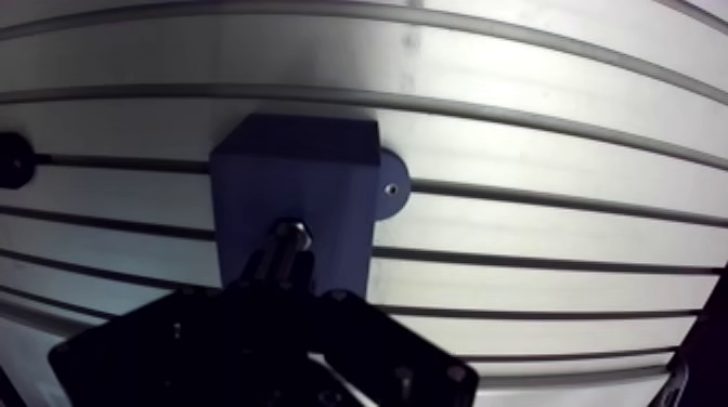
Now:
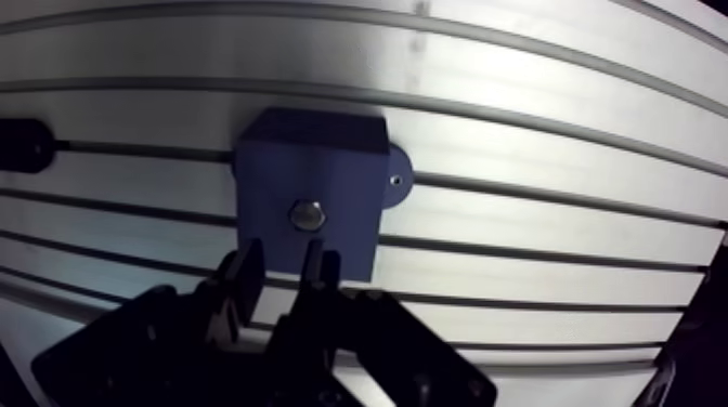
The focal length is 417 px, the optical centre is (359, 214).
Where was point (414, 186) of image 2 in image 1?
[412, 195]
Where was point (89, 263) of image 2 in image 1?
[77, 278]
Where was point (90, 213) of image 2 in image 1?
[75, 228]
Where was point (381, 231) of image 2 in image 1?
[376, 243]
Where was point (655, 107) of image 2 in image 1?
[670, 103]
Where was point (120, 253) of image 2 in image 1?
[108, 268]
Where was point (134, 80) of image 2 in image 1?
[112, 88]
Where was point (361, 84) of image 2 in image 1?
[352, 85]
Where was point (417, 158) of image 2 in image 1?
[414, 164]
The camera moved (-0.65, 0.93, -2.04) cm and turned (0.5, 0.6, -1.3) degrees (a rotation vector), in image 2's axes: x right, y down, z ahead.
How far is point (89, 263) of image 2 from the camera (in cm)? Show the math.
Match in image 1: (77, 278)
Lens distortion: too large to triangulate
Depth by eye ≈ 31.7 cm
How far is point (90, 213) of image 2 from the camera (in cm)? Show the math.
Match in image 1: (75, 228)
Lens distortion: too large to triangulate
Depth by eye ≈ 29.3 cm
